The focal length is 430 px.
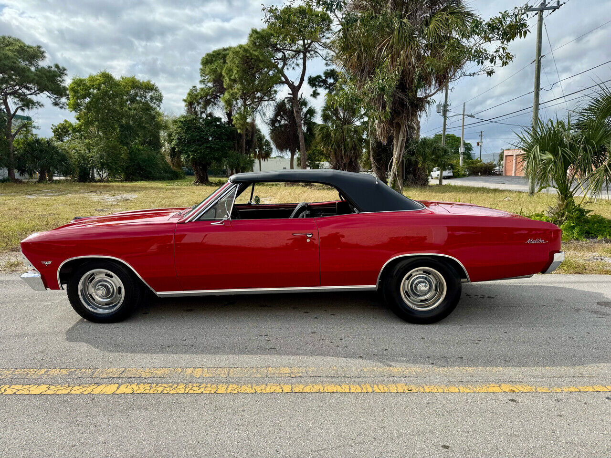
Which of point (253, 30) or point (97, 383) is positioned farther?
point (253, 30)

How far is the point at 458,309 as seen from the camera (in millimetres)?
4598

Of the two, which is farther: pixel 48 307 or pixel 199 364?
pixel 48 307

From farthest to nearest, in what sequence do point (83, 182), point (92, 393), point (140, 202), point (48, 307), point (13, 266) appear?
point (83, 182), point (140, 202), point (13, 266), point (48, 307), point (92, 393)

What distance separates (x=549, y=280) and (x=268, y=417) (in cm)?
478

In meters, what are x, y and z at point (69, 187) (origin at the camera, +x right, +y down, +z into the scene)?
(-15.94, -2.79, 29.28)

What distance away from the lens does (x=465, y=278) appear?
14.0 feet

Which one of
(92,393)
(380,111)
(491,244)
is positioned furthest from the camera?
(380,111)

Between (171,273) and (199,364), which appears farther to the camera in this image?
(171,273)

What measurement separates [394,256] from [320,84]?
32.4m

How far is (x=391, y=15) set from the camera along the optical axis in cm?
1172

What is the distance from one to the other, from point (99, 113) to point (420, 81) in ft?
131

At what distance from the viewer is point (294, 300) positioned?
16.2 feet

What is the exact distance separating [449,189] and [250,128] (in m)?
19.8

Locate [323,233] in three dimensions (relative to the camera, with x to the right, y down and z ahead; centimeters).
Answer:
(17, 4, 405)

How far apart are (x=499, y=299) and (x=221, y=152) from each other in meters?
32.9

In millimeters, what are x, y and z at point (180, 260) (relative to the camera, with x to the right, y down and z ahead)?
(-1173, 294, 4066)

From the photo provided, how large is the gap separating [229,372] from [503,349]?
225cm

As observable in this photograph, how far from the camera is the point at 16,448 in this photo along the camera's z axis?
237cm

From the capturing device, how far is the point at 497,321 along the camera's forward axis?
4258 millimetres

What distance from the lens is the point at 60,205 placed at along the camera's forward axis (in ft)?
55.9

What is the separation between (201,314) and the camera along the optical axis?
451 cm

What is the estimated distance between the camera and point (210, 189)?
30.2 metres
